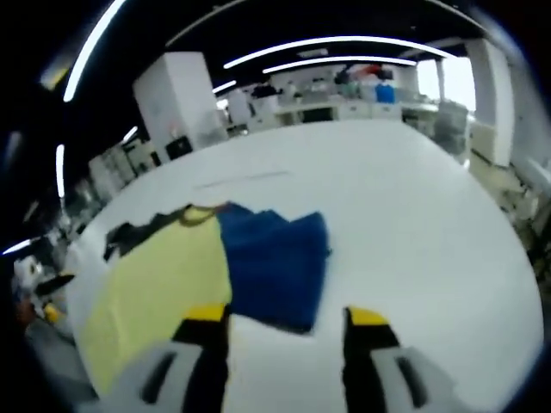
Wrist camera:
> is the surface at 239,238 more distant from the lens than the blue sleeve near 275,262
yes
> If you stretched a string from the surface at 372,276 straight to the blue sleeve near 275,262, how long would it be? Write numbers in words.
ten centimetres
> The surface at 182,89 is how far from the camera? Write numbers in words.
one hundred ninety-two centimetres
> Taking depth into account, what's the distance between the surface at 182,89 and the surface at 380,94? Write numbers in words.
two hundred ninety-two centimetres
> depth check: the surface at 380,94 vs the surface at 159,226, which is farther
the surface at 380,94
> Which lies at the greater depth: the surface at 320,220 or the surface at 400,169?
the surface at 400,169
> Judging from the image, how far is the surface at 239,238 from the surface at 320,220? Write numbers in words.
ten centimetres
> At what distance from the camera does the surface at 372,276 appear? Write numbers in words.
sixteen centimetres
